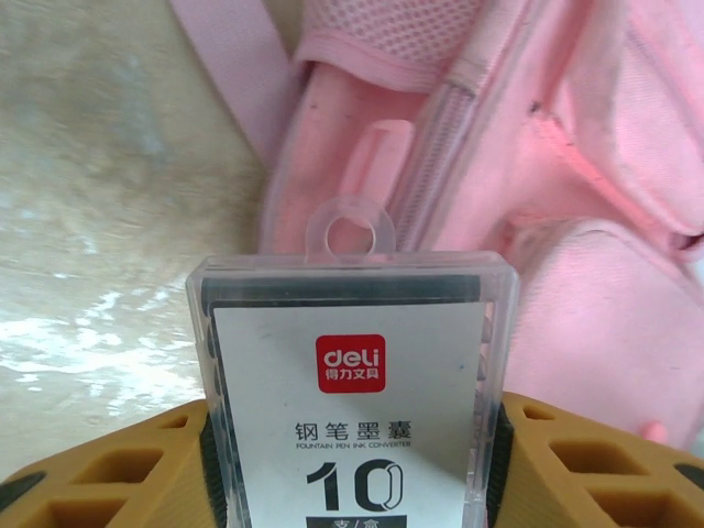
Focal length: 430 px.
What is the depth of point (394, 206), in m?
0.131
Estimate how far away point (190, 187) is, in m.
0.151
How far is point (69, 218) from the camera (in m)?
0.136
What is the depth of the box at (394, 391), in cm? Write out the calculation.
True size ≈ 5.1 cm
Endpoints: (205, 391), (501, 391)
Size in the image = 501 - 205 = 296 px
Distance from the camera = focal length × true size / size in the image = 430 × 5.1 / 296 = 7.4 cm
